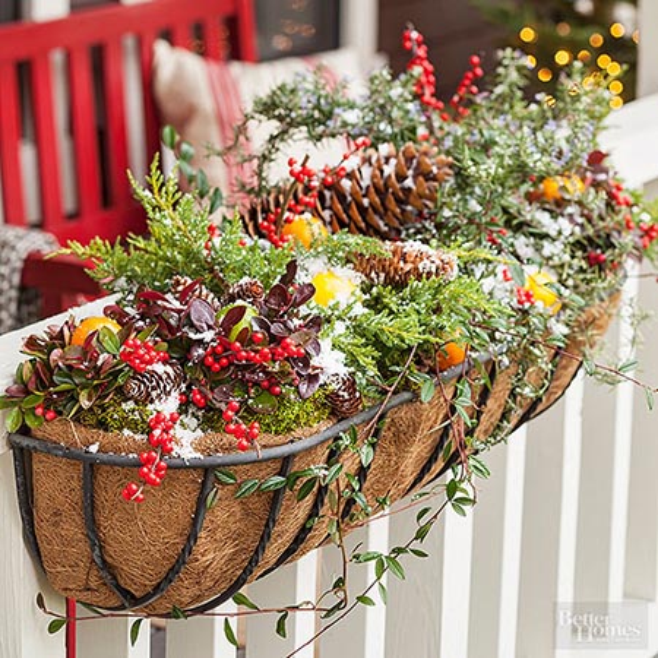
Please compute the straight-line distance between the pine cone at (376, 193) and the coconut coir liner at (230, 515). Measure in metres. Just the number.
0.53
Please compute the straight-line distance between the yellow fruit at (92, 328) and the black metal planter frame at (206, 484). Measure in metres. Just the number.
0.18
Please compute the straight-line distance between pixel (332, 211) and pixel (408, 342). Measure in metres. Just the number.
0.41
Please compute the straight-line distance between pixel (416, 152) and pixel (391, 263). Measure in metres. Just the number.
0.30
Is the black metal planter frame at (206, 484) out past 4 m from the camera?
No
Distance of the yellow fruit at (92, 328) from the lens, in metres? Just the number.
2.08
